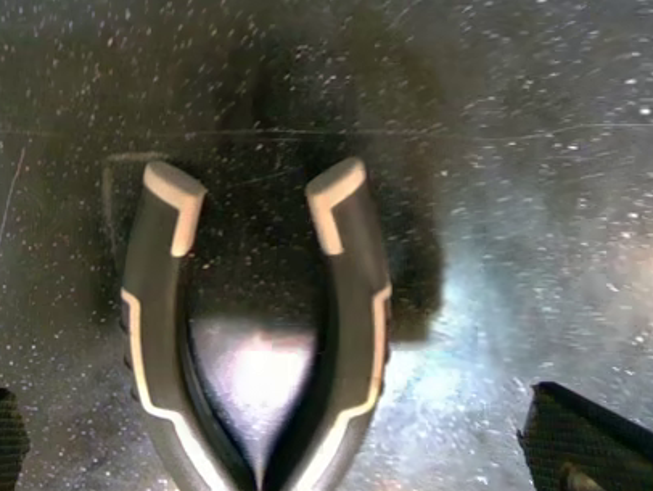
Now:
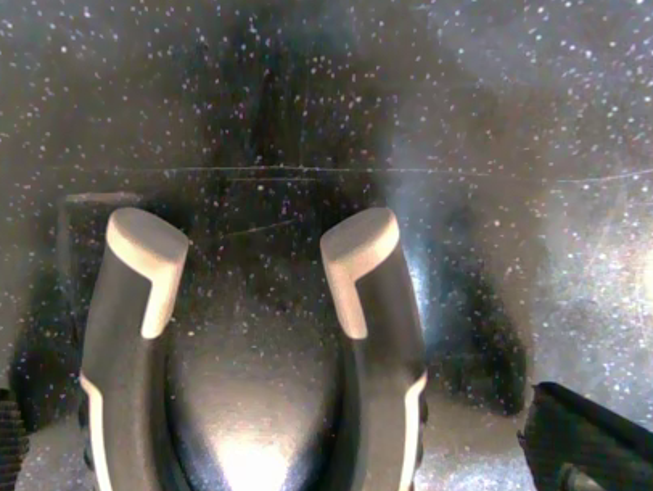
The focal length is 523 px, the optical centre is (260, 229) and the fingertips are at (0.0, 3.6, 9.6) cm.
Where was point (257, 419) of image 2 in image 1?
[259, 337]
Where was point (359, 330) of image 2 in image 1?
[335, 247]
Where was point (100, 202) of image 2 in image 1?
[136, 159]
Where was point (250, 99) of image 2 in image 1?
[250, 77]
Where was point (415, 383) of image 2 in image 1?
[381, 291]
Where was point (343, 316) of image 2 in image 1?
[322, 237]
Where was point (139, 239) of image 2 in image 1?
[169, 179]
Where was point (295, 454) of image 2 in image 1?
[290, 366]
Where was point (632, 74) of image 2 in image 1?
[541, 56]
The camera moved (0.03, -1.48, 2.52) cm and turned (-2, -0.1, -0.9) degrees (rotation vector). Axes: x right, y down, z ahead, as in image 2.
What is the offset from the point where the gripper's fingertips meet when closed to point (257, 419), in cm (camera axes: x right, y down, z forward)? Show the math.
In image 1: (259, 337)
Lens distortion: small
With the camera's turn undone = (259, 337) rotated by (2, 0.1, 0.9) degrees = (258, 318)
Shift in y = 318 - 419 = -101 px
Pixels from centre = 318 - 229 = 89 px
Depth = (focal length * move down - pixels from centre * move ahead) / shift = (523 * (-1.48) - 89 * 2.52) / (-101) = (-774.04 - 224.28) / (-101) = -998.32 / (-101) = 9.9 cm
Right of the camera = (x - centre x) * depth / focal length = (257 - 260) * 9.9 / 523 = -0.1 cm
Down from the camera = (y - centre y) * depth / focal length = (419 - 229) * 9.9 / 523 = 3.6 cm
Offset = (right, down, depth) - fingertips = (-0.1, 3.6, 9.9) - (0.0, 3.6, 9.6) = (-0.1, 0.0, 0.3) cm
Between the fingers? yes
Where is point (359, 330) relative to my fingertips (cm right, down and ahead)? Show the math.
In image 1: (335, 247)
Lens distortion: small
With the camera's turn undone = (335, 247) rotated by (2, 0.1, 0.9) degrees = (336, 230)
Shift in y = 230 - 330 = -100 px
Pixels from centre = 230 - 229 = 1 px
Depth = (focal length * move down - pixels from centre * move ahead) / shift = (523 * (-1.48) - 1 * 2.52) / (-100) = (-774.04 - 2.52) / (-100) = -776.56 / (-100) = 7.8 cm
Right of the camera = (x - centre x) * depth / focal length = (359 - 260) * 7.8 / 523 = 1.5 cm
Down from the camera = (y - centre y) * depth / focal length = (330 - 229) * 7.8 / 523 = 1.5 cm
Offset = (right, down, depth) - fingertips = (1.5, 1.5, 7.8) - (0.0, 3.6, 9.6) = (1.5, -2.1, -1.8) cm
Between the fingers? no
